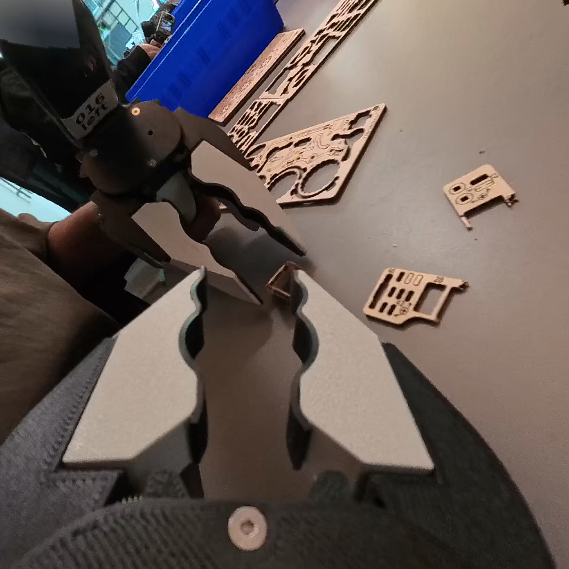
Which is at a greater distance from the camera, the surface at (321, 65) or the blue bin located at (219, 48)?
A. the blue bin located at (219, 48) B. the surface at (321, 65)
A.
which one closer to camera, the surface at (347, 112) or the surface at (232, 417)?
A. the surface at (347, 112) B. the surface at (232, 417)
B.
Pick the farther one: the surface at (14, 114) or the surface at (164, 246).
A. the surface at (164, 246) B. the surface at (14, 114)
B.
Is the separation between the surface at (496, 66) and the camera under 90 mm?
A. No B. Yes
A.
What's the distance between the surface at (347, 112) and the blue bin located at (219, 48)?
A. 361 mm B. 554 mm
A.
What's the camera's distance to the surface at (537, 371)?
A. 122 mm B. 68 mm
A.
